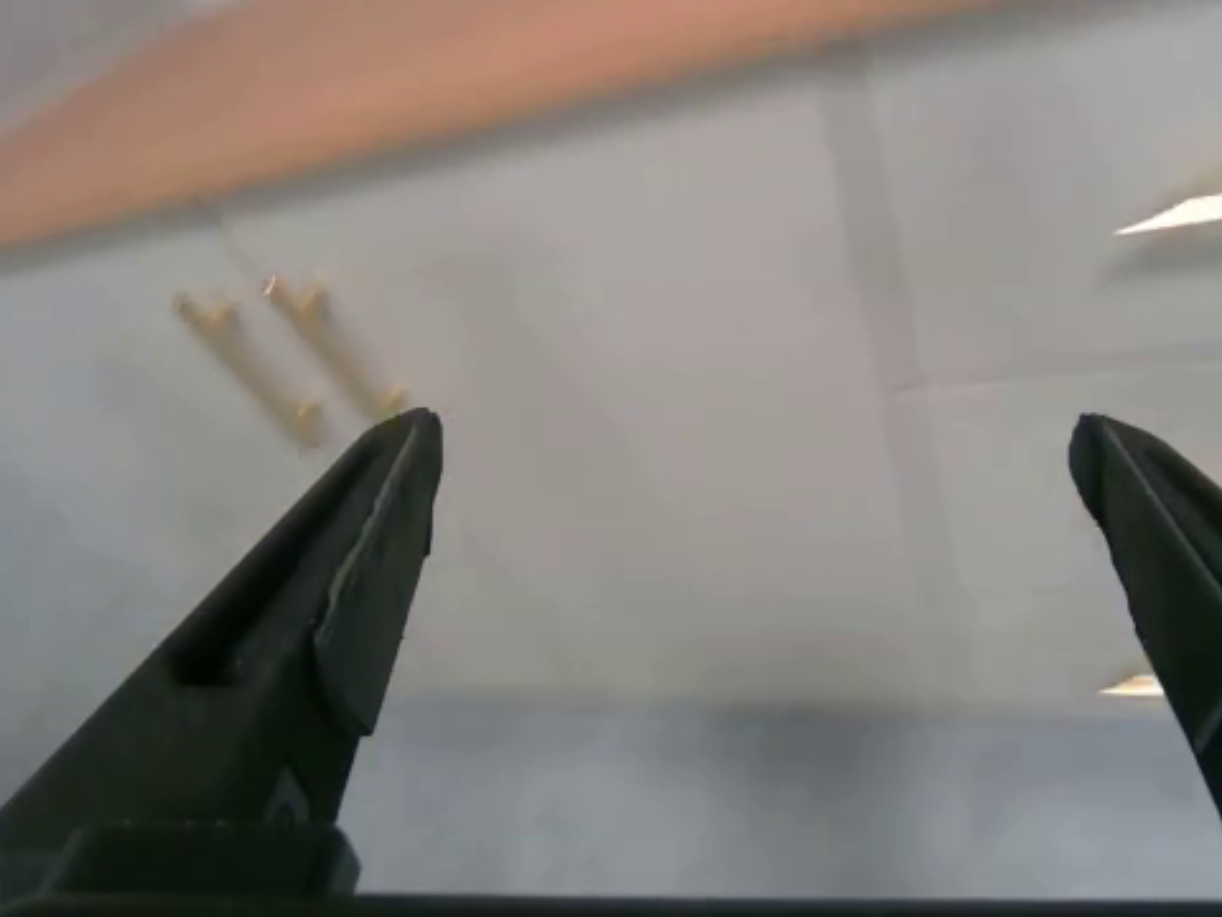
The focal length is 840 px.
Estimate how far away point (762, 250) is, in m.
0.482
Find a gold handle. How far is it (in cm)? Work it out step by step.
Pixel: (215, 327)
Edges: (206, 310), (321, 437)
Span in pixels = sqrt((321 - 206)^2 + (437 - 310)^2) = 171 px
Real span: about 12.4 cm
Distance = focal length * real span / span in pixels = 840 * 12.4 / 171 = 60.9 cm
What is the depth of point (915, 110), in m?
0.410
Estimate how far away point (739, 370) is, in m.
0.553
